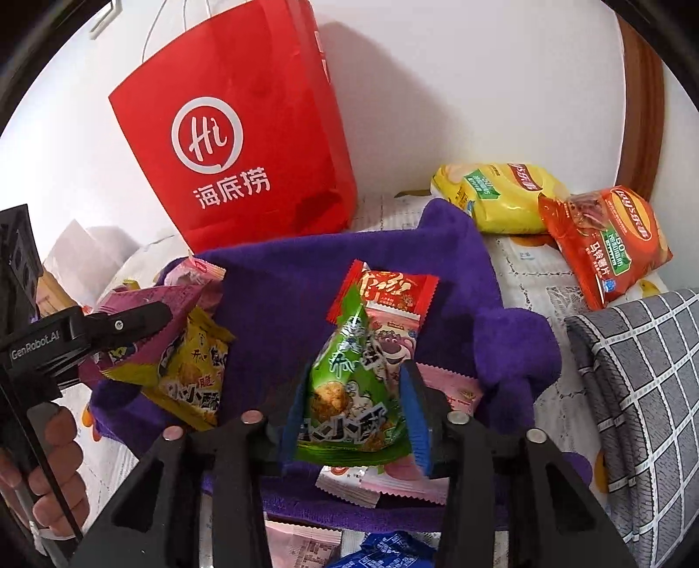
1. What's the z-distance of the restaurant logo from the camera (cm)?
19.3 centimeters
2. how far the surface at <238, 144> from the surface at <368, 413>
(in cm)
24.1 centimeters
3. Please determine how far apart the surface at <306, 279> and the surface at <467, 492> are. (in cm)
21.4 centimeters
